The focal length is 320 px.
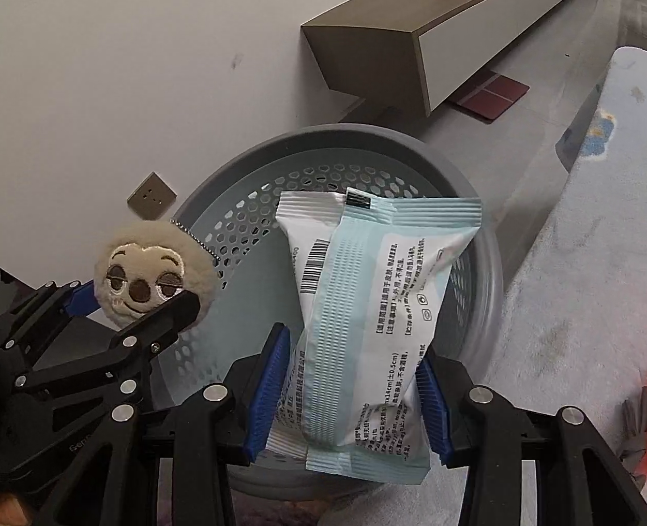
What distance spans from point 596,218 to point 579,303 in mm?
64

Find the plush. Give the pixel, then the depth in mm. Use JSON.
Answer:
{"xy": [150, 280], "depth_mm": 149}

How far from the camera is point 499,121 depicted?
0.748 metres

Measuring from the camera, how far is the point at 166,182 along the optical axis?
2.051ft

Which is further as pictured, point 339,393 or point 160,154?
point 160,154

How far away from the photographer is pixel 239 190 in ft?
0.919

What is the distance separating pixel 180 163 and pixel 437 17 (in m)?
0.606

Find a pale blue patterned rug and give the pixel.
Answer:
[631, 229]

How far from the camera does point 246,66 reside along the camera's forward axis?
1.926 feet

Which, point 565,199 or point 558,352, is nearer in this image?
point 558,352

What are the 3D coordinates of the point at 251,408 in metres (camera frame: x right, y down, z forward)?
(-0.019, 0.037, 0.074)

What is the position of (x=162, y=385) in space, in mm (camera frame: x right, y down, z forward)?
(-117, 88, 196)

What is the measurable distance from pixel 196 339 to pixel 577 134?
60.2 cm

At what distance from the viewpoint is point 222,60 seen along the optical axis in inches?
21.51

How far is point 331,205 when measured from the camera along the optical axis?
0.110m

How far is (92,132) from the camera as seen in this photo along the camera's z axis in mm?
456

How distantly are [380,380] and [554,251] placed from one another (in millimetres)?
139

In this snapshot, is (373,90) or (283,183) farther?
(373,90)

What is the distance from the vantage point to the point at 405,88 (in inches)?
22.00
